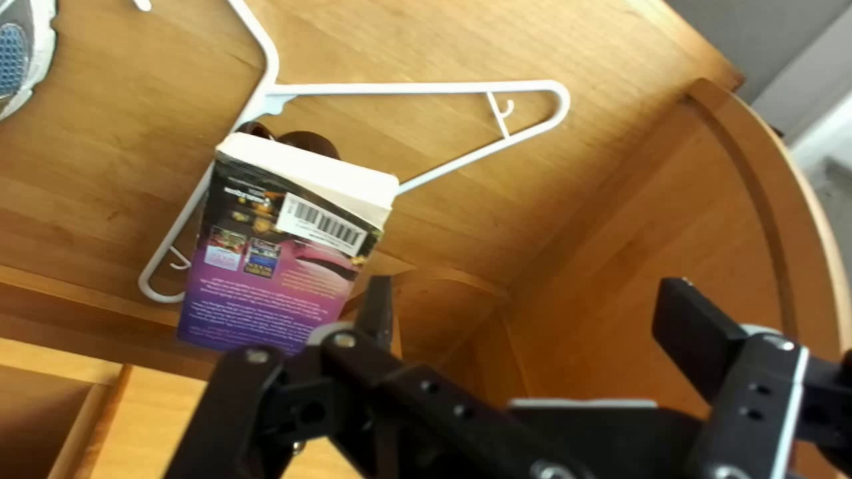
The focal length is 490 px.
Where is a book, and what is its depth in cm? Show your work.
Pixel: (279, 266)
Endpoints: (199, 232), (357, 273)
Apparent size = sqrt((357 - 199)**2 + (273 - 232)**2) = 163 px
True size ~ 10.0 cm
Distance from the camera = focal length * true size / apparent size = 490 * 10.0 / 163 = 30.1 cm
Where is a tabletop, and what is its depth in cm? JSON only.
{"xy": [87, 173], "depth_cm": 38.5}
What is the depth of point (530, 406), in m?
0.096
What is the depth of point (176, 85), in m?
0.353
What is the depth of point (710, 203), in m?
0.356
